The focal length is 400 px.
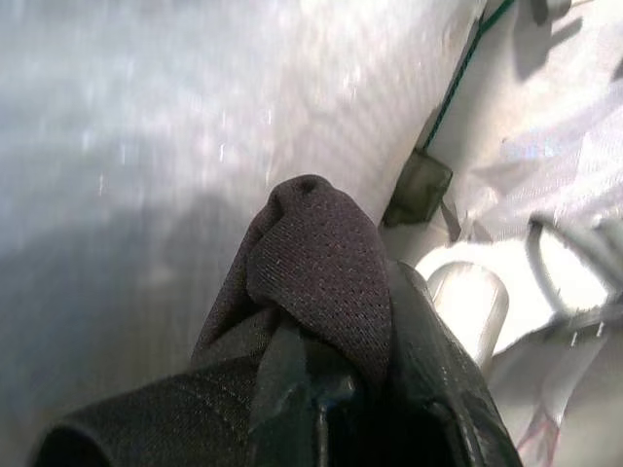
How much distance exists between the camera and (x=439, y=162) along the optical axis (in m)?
0.504

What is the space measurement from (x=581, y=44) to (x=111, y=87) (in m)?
0.484

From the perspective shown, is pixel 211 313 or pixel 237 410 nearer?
pixel 237 410

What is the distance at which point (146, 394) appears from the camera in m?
0.063

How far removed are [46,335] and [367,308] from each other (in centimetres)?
9.0

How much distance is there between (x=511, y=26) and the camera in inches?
16.64

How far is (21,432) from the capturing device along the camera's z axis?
11.3 centimetres

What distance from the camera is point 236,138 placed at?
0.405 feet

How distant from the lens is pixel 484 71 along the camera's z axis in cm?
45.4

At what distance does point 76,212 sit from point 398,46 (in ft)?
0.494

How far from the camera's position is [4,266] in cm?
8.8

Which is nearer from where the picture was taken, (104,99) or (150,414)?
(150,414)

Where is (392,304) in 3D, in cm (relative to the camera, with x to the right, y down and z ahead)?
(1.3, 1.2, 6.8)

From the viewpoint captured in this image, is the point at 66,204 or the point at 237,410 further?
the point at 66,204

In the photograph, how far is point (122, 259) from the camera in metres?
0.110

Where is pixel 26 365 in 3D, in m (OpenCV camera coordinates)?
(-0.076, 0.035, 0.103)

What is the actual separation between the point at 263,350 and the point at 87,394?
9.0cm

